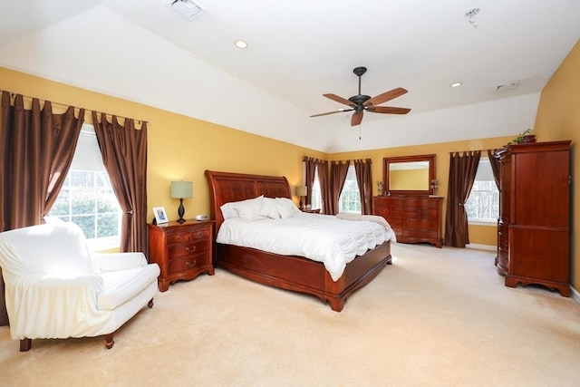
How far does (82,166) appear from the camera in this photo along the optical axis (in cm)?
304

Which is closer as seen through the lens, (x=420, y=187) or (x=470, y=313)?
(x=470, y=313)

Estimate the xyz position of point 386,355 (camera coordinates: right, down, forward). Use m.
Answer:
(0.80, 1.34, 2.04)

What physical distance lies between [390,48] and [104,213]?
429 cm

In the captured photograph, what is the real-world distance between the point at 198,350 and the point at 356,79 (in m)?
4.09

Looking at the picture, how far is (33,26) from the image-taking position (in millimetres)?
2297

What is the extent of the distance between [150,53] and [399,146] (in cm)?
592

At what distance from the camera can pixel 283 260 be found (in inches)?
129

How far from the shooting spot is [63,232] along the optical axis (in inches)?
93.7

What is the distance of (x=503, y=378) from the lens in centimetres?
179

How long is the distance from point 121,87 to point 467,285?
5.44 m

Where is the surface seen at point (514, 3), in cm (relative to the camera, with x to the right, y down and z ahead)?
(213, -181, 235)

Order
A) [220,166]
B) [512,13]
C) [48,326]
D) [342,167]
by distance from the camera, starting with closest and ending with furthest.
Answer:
[48,326] < [512,13] < [220,166] < [342,167]

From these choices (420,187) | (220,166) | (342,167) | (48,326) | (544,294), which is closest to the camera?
(48,326)

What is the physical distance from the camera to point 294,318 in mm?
2635

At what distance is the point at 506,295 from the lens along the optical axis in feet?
10.5

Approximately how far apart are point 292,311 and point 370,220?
2.21 meters

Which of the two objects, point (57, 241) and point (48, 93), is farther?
point (48, 93)

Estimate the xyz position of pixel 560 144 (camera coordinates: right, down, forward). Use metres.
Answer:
(3.47, -0.63, 3.17)

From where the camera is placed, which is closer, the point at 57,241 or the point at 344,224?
the point at 57,241

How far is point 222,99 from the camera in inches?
165

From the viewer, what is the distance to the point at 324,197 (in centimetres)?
754

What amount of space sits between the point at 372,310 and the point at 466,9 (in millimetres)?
3256
